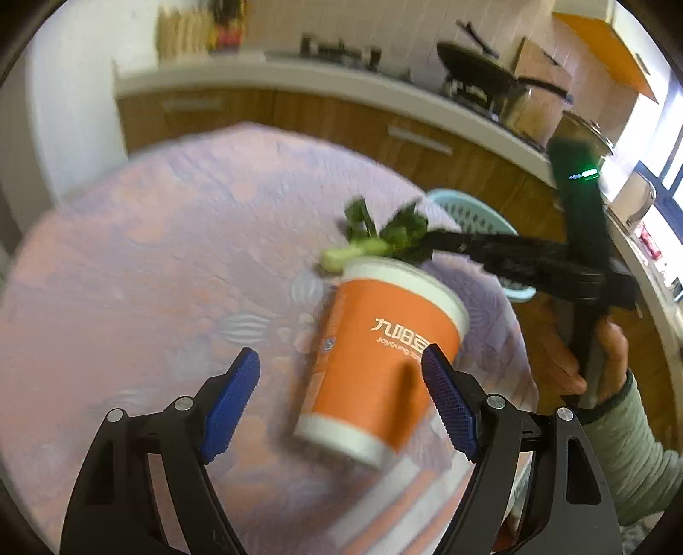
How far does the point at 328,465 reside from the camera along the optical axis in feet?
0.412

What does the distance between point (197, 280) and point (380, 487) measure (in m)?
0.189

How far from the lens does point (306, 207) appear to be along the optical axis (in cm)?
25.1

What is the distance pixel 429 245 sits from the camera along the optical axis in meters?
0.209

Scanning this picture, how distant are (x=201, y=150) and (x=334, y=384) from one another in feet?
1.062

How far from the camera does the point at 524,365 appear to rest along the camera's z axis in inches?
8.07

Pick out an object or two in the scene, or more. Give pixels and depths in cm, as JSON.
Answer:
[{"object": "vegetable", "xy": [372, 248], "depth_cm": 21.2}]

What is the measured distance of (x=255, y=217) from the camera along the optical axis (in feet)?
0.745

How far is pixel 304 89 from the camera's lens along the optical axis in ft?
1.228

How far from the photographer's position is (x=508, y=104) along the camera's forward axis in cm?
64.7

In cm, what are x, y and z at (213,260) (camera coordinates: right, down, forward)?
(-10.0, -1.7, 18.9)

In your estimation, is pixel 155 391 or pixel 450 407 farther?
pixel 155 391

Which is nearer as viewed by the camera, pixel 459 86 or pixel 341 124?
pixel 341 124

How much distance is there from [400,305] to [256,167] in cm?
24.0

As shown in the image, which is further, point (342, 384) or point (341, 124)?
point (341, 124)

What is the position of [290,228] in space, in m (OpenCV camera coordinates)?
(-0.045, -0.049, 0.229)

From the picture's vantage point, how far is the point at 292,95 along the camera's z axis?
15.38 inches

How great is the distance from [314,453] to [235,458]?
46mm
